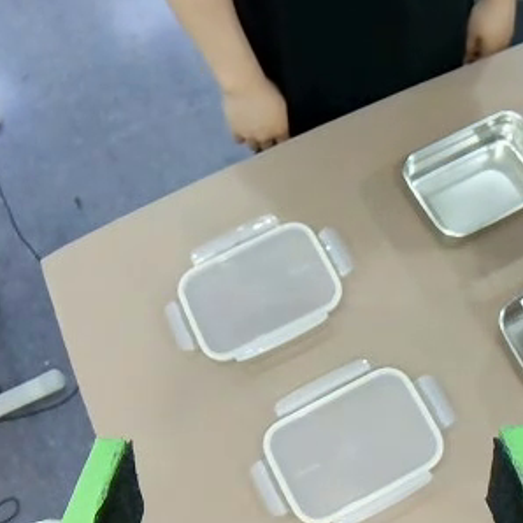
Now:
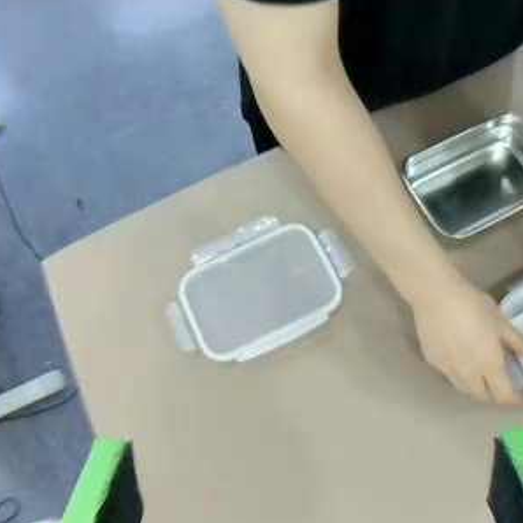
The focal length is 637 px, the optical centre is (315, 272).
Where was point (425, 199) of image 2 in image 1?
[426, 197]
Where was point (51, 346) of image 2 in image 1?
[51, 346]
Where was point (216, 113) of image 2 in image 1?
[216, 112]
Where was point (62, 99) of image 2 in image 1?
[61, 98]
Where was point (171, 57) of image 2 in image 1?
[170, 56]
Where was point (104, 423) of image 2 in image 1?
[102, 423]
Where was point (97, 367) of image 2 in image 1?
[96, 367]
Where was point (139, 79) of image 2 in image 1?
[138, 78]
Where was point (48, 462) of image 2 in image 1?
[47, 462]
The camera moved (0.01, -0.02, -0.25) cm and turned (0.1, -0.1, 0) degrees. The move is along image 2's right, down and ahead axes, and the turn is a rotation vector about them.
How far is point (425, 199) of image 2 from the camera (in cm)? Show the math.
In image 1: (426, 197)
Lens distortion: small
Corrected for the turn = (426, 197) rotated by (-0.1, 0.1, 0) degrees = (427, 198)
Disparity in x = 427 − 425 = 2 px, too small to triangulate
Estimated depth ≈ 82.0 cm
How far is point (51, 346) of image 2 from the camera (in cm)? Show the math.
In image 1: (51, 346)
Lens distortion: too large to triangulate
Estimated depth ≈ 172.1 cm
